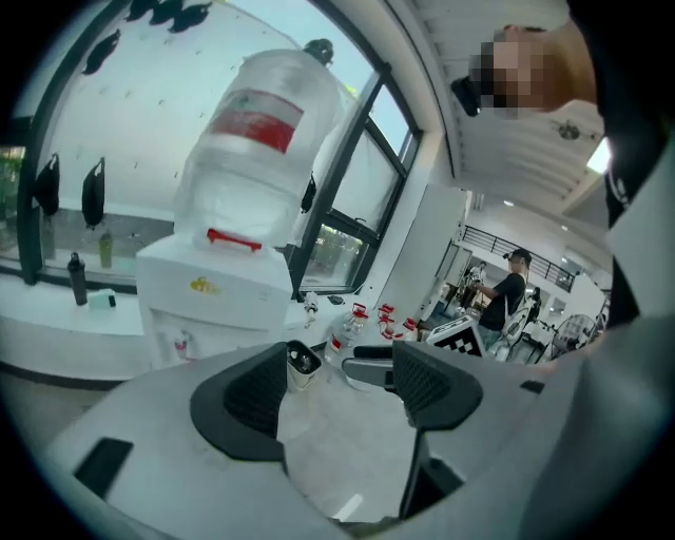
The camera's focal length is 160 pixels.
Q: Estimate depth: the dispenser @ (212, 301).
A: 23.3 centimeters.
Q: Does the surface at (264, 390) appear closer to the camera than the surface at (218, 209) in this picture?
A: Yes.
Q: Estimate how far from the lens the surface at (319, 324) is.
A: 111.0 centimeters.
Q: If I drew a straight line from the surface at (396, 284) to the dispenser @ (212, 301), how long would it be?
A: 160.4 centimeters.
Q: Report the depth value at the surface at (253, 201).
A: 25.7 centimeters.
Q: how far between the surface at (353, 342) and the surface at (264, 390)
A: 113.1 centimeters.
Q: Please report how much more distance separates the camera from the surface at (396, 284) than from the surface at (353, 342).
A: 52.9 centimeters.
